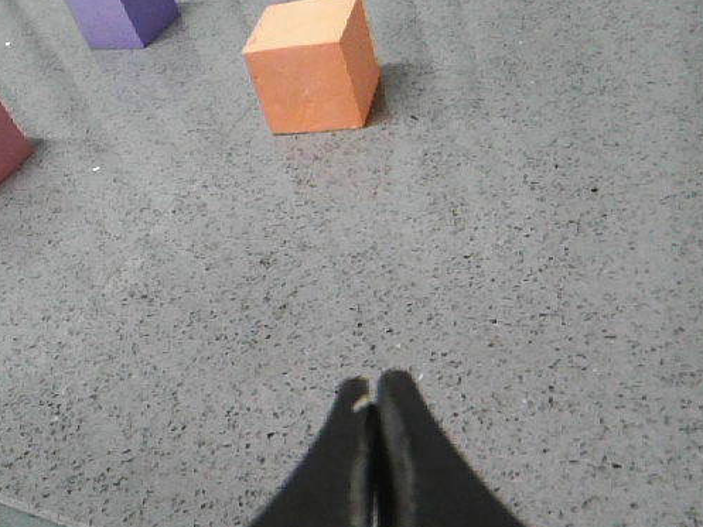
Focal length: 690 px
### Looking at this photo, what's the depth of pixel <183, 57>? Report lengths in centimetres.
~55.3 cm.

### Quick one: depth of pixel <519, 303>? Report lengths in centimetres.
~30.1 cm.

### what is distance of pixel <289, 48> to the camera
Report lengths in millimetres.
~394 mm.

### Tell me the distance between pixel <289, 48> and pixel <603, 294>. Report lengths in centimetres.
~22.1 cm.

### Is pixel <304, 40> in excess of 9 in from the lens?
Yes.

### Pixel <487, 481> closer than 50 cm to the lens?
Yes.

